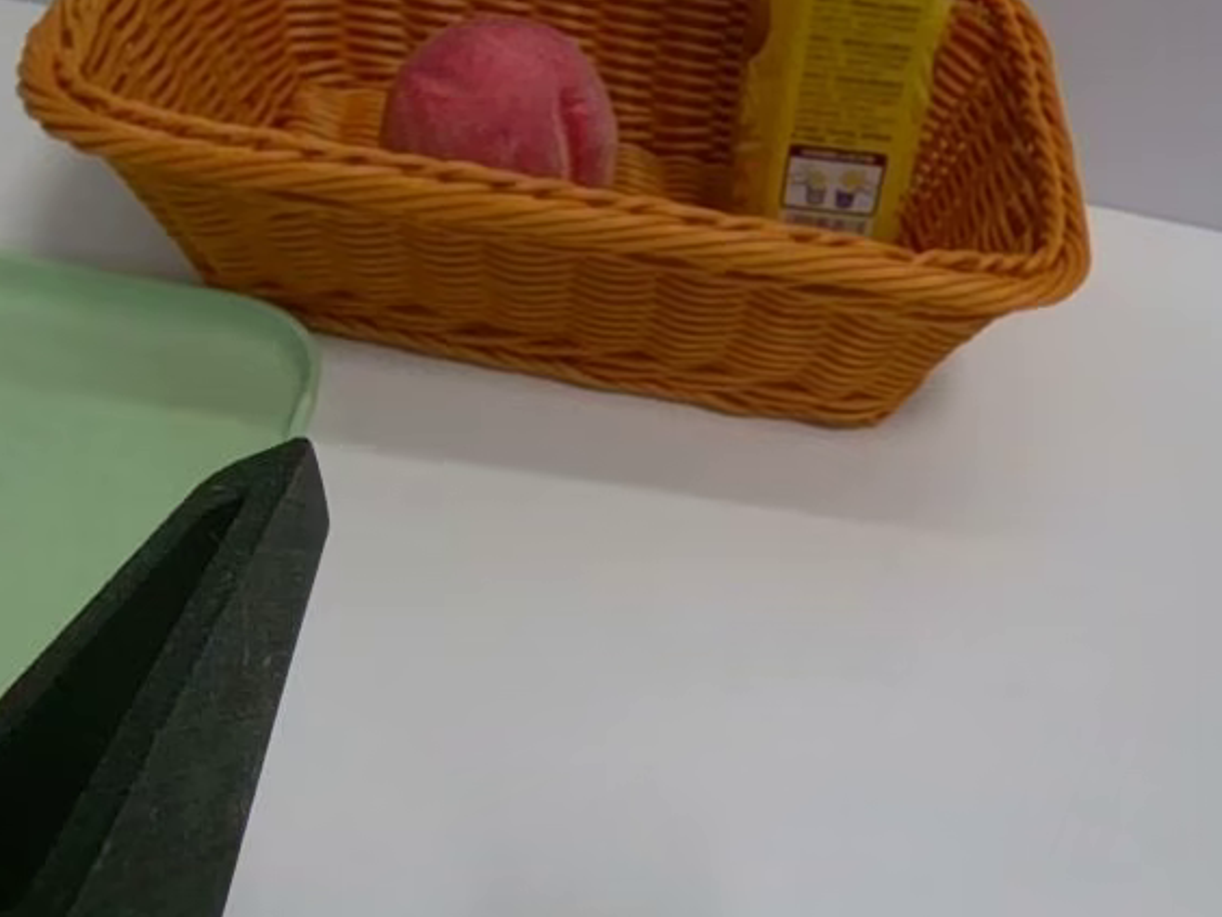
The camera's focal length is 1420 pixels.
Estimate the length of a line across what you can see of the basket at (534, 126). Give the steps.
Actual size ≈ 29.6 cm
Opposite edges: (42, 21), (1086, 245)
Size in the image = sqrt((1086 - 42)^2 + (245 - 21)^2) = 1068 px
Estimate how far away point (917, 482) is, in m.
0.457
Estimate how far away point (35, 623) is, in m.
0.352
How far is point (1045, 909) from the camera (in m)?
0.354
